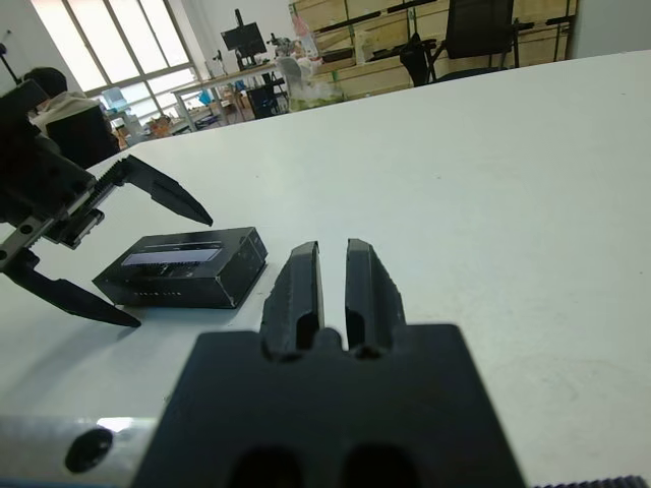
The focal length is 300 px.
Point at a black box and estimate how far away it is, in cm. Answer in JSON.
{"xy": [197, 269], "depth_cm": 18.8}
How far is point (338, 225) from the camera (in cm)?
24.8
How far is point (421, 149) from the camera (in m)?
0.339
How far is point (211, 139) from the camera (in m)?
0.674
